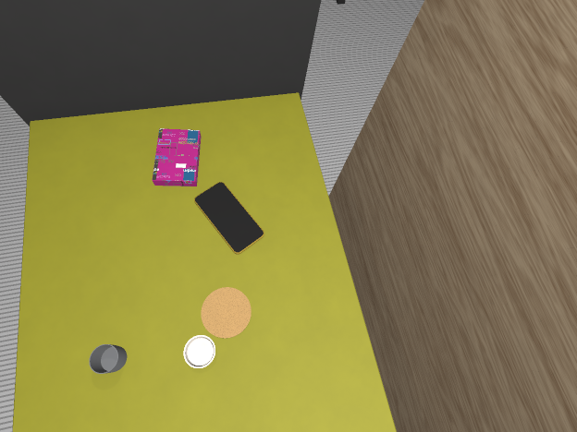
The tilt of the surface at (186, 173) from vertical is 90°.
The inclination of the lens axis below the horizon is 66°.
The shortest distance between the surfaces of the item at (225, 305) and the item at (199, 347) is 0.9 cm.
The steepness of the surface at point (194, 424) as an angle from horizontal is 0°.
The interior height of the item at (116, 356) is 4.4 cm.
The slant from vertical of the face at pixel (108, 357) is 89°.
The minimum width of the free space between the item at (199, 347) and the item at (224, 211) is 16.9 cm.
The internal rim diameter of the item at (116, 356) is 4.4 cm.
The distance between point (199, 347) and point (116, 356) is 14.6 cm.
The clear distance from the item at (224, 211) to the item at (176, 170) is 2.2 cm.
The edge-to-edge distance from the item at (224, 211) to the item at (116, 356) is 26.6 cm.
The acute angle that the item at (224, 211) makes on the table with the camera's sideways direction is 50°.
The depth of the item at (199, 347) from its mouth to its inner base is 1.1 cm.
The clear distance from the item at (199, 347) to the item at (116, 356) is 10.2 cm.
